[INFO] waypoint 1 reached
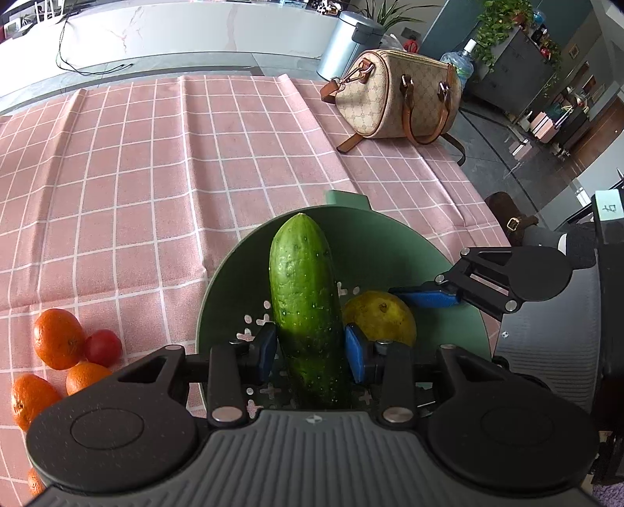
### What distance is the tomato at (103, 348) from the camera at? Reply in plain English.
14.6 cm or so.

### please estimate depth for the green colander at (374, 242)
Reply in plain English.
20.7 cm, roughly.

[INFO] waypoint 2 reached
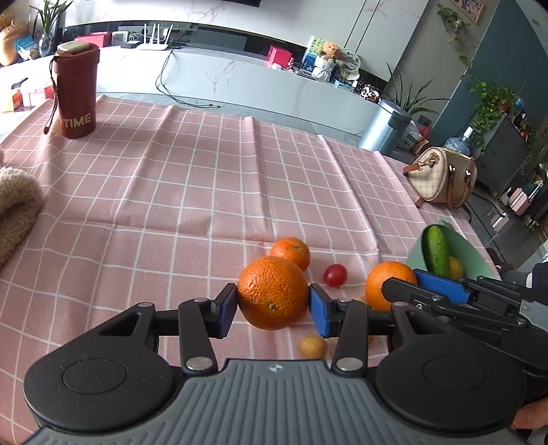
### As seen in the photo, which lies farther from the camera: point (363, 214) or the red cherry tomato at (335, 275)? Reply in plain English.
point (363, 214)

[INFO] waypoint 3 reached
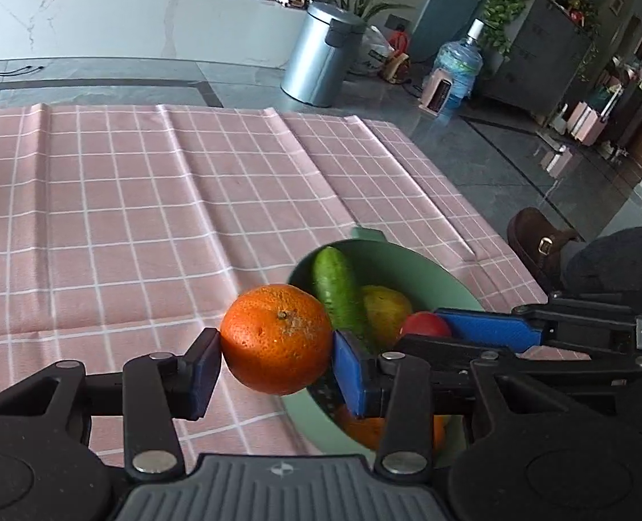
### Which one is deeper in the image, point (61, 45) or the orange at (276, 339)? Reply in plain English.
Point (61, 45), it's more distant.

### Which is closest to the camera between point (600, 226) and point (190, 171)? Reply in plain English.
Point (190, 171) is the nearer one.

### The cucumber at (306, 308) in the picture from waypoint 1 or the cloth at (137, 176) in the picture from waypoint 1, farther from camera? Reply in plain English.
The cloth is further away.

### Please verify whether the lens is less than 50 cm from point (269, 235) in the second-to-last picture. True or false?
true

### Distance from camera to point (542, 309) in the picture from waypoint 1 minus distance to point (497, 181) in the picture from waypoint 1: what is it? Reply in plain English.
Looks like -130.8 cm.

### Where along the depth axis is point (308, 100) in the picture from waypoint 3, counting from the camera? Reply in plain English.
158.2 cm from the camera.

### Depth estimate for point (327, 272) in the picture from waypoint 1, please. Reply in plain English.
Roughly 14.4 cm from the viewpoint.

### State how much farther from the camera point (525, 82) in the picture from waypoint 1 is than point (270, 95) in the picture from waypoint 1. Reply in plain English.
It's 149.5 cm deeper.

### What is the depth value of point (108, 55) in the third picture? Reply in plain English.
Roughly 131.7 cm.

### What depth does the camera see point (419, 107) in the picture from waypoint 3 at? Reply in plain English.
209.7 cm from the camera.

